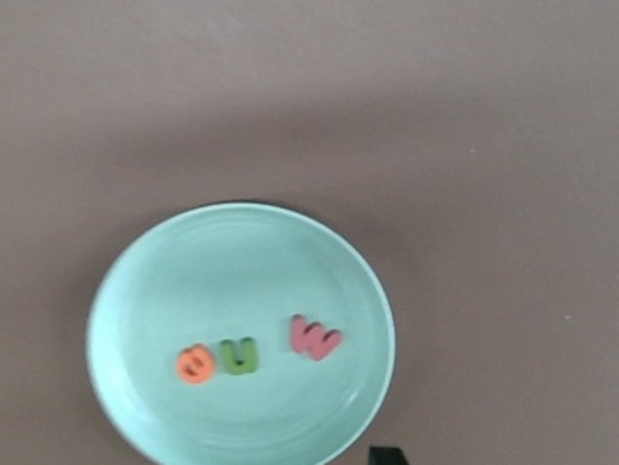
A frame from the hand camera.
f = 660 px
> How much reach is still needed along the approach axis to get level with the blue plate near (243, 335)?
28.1 cm
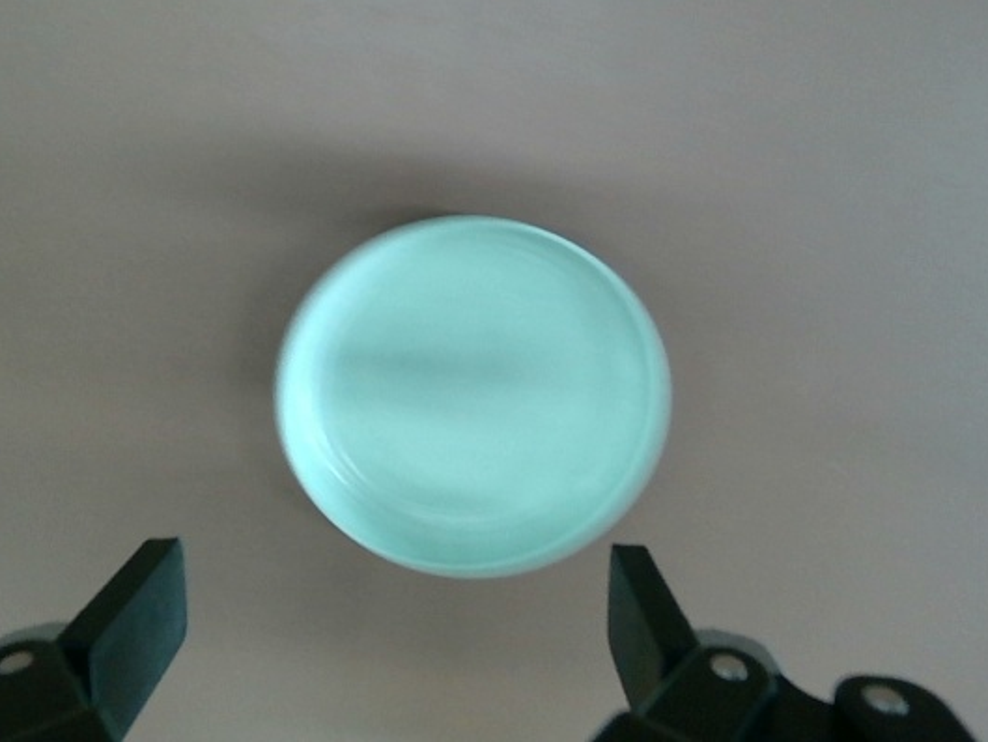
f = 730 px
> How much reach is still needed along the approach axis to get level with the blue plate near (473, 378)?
22.7 cm
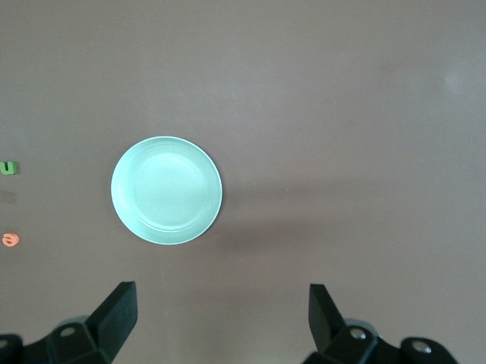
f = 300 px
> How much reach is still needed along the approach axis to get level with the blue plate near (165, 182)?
38.8 cm
